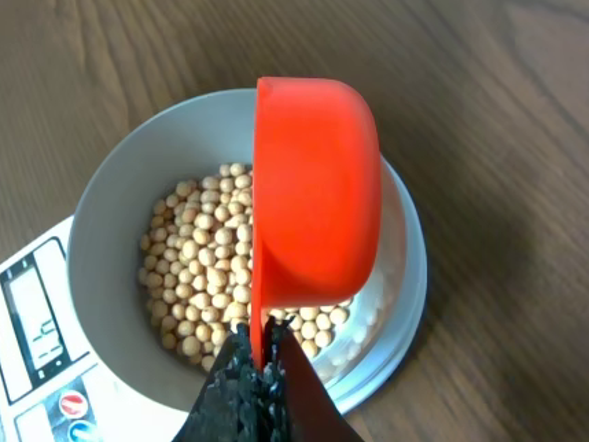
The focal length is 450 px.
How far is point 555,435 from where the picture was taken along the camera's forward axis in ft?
0.651

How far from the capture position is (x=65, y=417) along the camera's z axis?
198 millimetres

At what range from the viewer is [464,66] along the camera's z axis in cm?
27.1

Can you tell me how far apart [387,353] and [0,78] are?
32.2cm

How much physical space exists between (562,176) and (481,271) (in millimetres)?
68

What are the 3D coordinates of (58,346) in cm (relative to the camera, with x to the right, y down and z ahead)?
(-11.6, 6.2, 20.9)

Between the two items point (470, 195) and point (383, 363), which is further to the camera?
point (470, 195)

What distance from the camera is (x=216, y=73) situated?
0.940 ft

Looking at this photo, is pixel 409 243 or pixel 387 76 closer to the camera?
pixel 409 243

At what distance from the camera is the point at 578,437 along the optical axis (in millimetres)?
198

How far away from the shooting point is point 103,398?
19.7cm

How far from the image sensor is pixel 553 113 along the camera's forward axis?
10.02 inches

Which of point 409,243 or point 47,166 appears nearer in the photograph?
point 409,243

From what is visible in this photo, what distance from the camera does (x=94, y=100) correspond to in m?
0.287

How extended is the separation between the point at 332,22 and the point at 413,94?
7.6 cm

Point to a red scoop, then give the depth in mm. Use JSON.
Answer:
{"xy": [313, 190], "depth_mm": 92}

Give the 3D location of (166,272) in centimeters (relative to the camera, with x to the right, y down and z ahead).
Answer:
(-5.4, 2.2, 18.6)

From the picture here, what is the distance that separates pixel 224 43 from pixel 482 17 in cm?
16.4
